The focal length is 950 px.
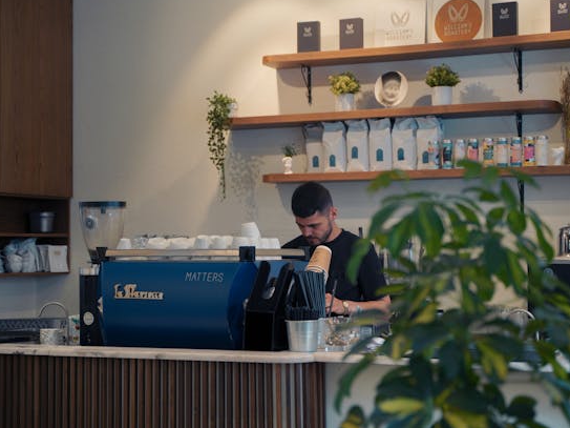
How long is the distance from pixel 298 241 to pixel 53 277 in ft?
8.38

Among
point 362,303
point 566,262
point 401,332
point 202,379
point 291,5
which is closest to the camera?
point 401,332

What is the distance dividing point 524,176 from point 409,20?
14.5 ft

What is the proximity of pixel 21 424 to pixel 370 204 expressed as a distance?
10.3 feet

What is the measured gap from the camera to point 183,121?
6.20 metres

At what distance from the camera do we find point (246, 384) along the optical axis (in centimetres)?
271

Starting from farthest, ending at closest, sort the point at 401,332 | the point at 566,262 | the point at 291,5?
1. the point at 291,5
2. the point at 566,262
3. the point at 401,332

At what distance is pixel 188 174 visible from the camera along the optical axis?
6163 millimetres

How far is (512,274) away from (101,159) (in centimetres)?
543

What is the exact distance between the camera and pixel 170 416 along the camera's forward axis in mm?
2789

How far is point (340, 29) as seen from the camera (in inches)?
223

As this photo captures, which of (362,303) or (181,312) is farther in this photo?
(362,303)

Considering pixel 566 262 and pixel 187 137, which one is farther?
pixel 187 137

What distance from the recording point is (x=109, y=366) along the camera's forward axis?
2857 mm

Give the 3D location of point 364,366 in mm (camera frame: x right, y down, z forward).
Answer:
(103, 197, 1233)

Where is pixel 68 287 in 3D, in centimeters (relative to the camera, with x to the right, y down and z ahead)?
(-146, 50, 644)

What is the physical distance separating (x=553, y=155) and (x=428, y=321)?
4.16 meters

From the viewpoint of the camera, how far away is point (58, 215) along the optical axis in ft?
21.3

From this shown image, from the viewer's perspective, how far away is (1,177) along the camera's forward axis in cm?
577

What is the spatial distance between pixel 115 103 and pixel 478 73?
242 cm

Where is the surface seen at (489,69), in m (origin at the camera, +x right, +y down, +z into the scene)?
(1.17, -0.82, 5.46)

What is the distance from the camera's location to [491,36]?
213 inches
